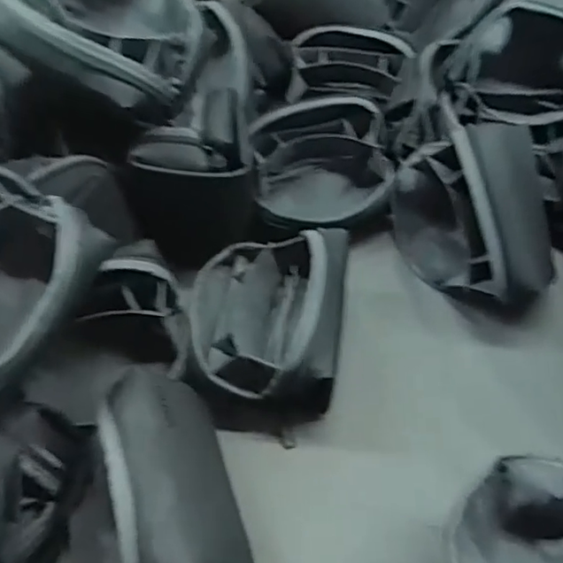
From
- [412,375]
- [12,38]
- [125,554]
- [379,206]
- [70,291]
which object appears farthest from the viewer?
[379,206]

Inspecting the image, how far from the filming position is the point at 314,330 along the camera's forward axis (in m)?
0.47

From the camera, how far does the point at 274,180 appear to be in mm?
695

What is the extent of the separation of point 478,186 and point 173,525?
0.37 meters

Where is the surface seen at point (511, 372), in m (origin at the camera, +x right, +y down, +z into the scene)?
(0.228, 0.090, 0.565)

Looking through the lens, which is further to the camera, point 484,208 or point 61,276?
point 484,208

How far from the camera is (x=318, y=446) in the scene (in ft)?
1.71

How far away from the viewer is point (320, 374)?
1.531ft

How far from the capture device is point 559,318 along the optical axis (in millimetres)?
583

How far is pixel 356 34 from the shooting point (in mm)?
769

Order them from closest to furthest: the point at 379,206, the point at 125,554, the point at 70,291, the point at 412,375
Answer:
the point at 125,554 → the point at 70,291 → the point at 412,375 → the point at 379,206

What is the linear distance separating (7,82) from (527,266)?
469 millimetres

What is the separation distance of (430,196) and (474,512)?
0.32m

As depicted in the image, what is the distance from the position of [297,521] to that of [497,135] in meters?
0.39

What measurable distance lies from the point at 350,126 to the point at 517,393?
341 millimetres

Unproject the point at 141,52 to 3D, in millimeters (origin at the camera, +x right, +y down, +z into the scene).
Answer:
(-126, -205, 510)

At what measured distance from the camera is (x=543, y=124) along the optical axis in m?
0.64

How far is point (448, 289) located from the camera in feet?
1.98

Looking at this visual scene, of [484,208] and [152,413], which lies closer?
[152,413]

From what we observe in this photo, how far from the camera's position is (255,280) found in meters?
0.57

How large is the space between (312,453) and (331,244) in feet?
0.63

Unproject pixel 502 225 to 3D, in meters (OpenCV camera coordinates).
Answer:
(0.198, -0.050, 0.511)

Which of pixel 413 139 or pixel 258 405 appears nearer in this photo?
pixel 258 405
